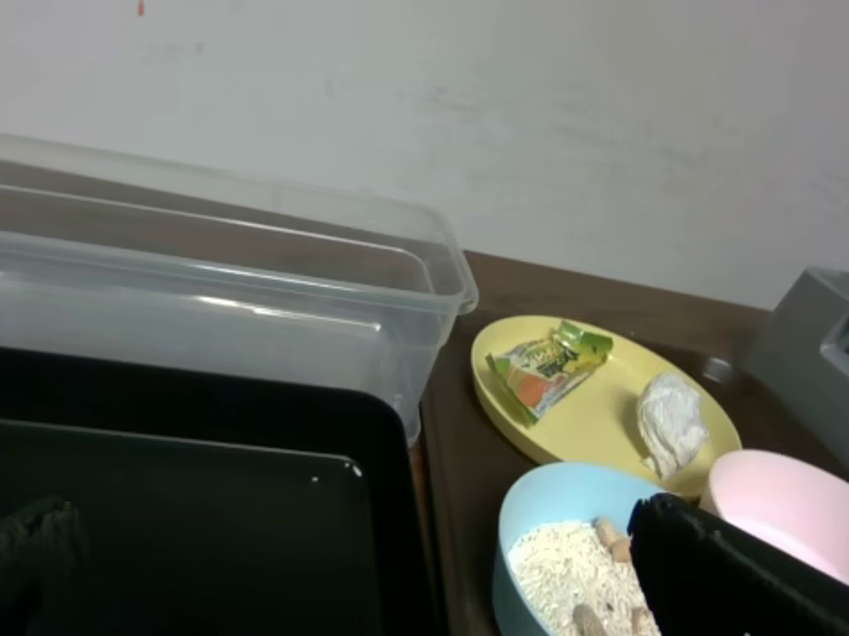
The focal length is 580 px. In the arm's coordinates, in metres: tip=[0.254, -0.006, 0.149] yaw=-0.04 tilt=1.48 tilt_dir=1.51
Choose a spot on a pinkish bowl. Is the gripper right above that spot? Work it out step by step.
Pinkish bowl: pixel (774, 495)
Where the gripper would land: below the image
Error right in the image ~ 0.270 m
Error up in the image ~ 0.164 m
Image right, in the arm's axes = (cos(yaw), sin(yaw)) = (cos(-0.04), sin(-0.04)) = (0.999, -0.040)
Image up, in the arm's axes = (-sin(yaw), cos(yaw)) = (0.040, 0.999)
Move = error right * image right + error up * image up = 0.270 * (0.999, -0.040) + 0.164 * (0.040, 0.999) = (0.276, 0.153) m
Target = tip + move = (0.254, -0.006) + (0.276, 0.153) = (0.530, 0.147) m
Length of the move = sqrt(0.276**2 + 0.153**2) = 0.316 m
Lined up (within 0.02 m)? 0.316 >= 0.02, so no
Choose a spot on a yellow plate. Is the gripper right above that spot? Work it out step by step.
Yellow plate: pixel (584, 430)
Where the gripper would land: below the image
Error right in the image ~ 0.190 m
Error up in the image ~ 0.231 m
Image right, in the arm's axes = (cos(yaw), sin(yaw)) = (cos(-0.04), sin(-0.04)) = (0.999, -0.040)
Image up, in the arm's axes = (-sin(yaw), cos(yaw)) = (0.040, 0.999)
Move = error right * image right + error up * image up = 0.190 * (0.999, -0.040) + 0.231 * (0.040, 0.999) = (0.199, 0.223) m
Target = tip + move = (0.254, -0.006) + (0.199, 0.223) = (0.453, 0.217) m
Length of the move = sqrt(0.199**2 + 0.223**2) = 0.299 m
Lined up (within 0.02 m)? 0.299 >= 0.02, so no
